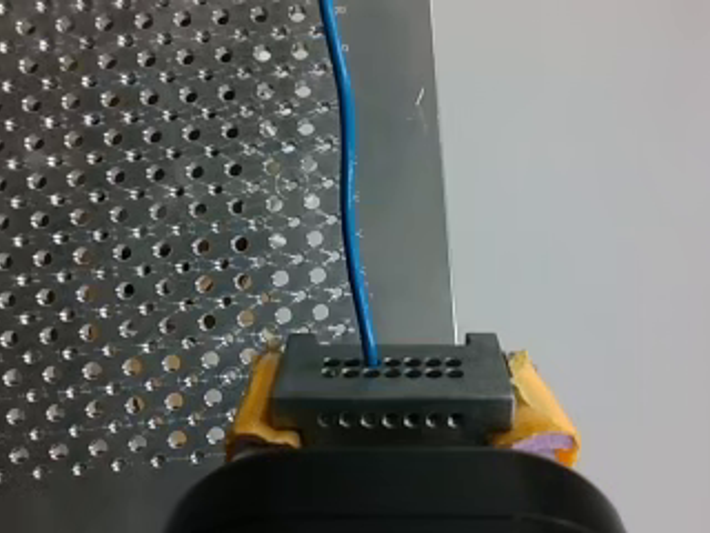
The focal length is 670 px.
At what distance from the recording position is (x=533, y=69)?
14.85 inches

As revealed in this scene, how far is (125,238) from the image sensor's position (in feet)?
1.17

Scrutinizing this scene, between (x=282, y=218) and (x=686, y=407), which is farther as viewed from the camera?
(x=686, y=407)

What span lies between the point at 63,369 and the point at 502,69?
28.6 cm

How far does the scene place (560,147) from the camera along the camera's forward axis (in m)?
0.38

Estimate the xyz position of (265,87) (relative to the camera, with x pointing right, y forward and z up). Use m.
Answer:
(-0.048, 0.362, 0.095)

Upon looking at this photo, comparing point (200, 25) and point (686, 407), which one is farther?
point (686, 407)

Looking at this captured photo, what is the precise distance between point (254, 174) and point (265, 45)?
0.07 metres

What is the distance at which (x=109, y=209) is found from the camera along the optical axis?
356mm

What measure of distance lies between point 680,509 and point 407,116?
0.28m

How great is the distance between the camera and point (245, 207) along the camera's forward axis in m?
0.36

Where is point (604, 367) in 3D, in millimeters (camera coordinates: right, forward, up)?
(145, 383, -59)

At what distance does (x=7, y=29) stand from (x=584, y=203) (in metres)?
0.32

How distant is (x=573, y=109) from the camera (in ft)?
1.24

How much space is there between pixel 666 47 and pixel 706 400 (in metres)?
0.21

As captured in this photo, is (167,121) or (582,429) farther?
(582,429)

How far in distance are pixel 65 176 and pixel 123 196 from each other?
0.101 ft

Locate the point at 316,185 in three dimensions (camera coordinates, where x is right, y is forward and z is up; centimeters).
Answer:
(-2.1, 36.1, 4.3)

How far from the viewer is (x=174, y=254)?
0.36m

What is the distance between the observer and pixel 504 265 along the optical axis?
37.7 centimetres

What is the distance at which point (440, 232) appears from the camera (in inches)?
14.29
